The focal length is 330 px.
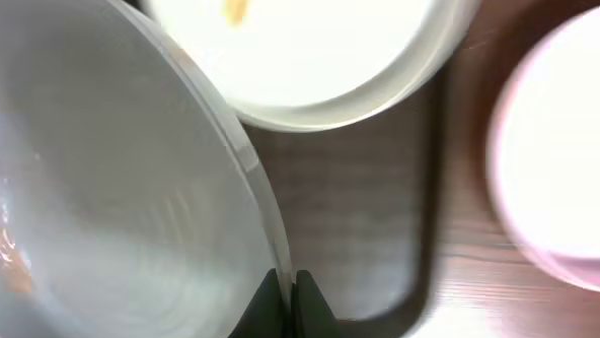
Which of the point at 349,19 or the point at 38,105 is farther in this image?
the point at 349,19

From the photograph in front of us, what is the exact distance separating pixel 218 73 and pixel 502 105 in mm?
184

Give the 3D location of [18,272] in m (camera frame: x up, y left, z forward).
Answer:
(-0.042, 0.113, 0.128)

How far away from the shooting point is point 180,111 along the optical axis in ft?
0.350

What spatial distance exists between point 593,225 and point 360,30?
0.198 metres

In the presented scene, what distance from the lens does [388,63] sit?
0.209 m

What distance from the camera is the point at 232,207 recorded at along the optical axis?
0.349ft

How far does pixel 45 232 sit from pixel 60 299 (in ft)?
0.096

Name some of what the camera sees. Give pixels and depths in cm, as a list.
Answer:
- smeared plate [301,54]: 20.7 cm

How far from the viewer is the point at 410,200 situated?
222 mm

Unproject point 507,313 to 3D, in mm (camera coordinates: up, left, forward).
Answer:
(-100, -143, 232)

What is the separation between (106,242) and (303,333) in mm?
99

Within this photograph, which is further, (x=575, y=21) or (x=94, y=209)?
(x=575, y=21)

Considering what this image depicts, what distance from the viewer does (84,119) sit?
4.41 inches

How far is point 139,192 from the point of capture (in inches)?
4.65

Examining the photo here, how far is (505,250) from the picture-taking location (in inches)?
8.94

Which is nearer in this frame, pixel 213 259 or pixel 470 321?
pixel 213 259

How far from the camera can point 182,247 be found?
11.7 cm
